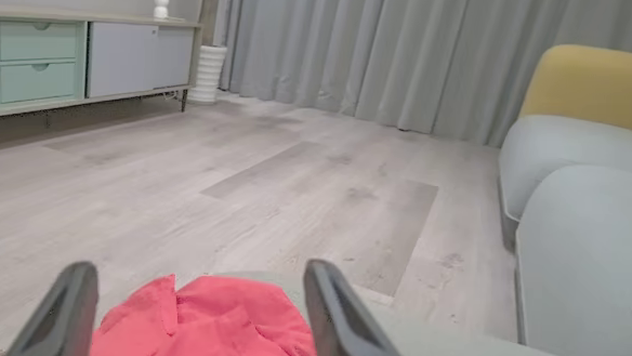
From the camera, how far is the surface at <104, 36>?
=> Close to 2.19 meters.
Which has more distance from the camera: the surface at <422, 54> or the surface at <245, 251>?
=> The surface at <422, 54> is the farther one.
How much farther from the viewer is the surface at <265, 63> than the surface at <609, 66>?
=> That's about 1.28 meters.
